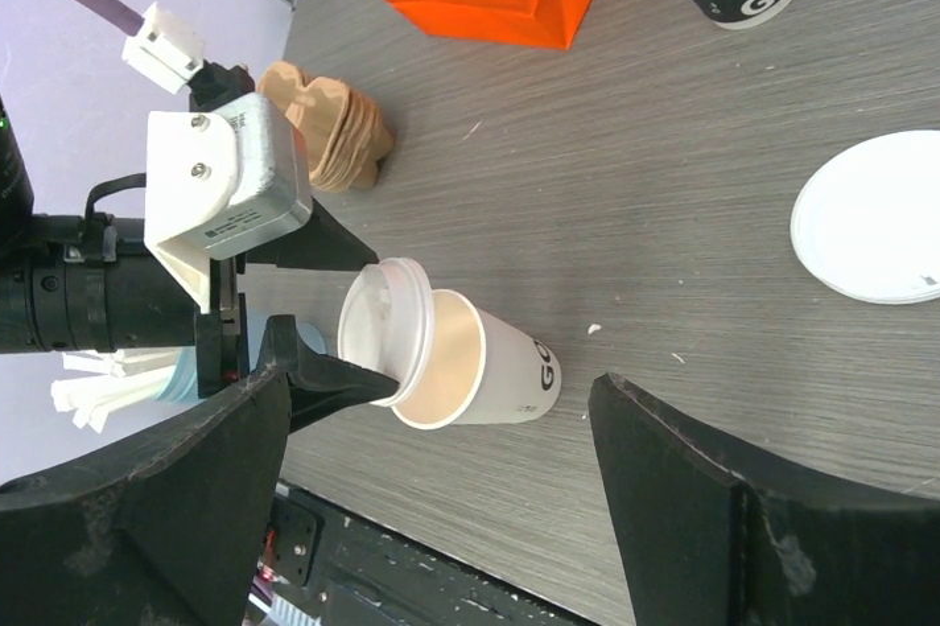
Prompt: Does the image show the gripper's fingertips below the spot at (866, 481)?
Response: no

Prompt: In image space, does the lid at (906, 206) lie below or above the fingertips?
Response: above

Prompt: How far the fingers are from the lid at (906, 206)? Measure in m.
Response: 0.291 metres

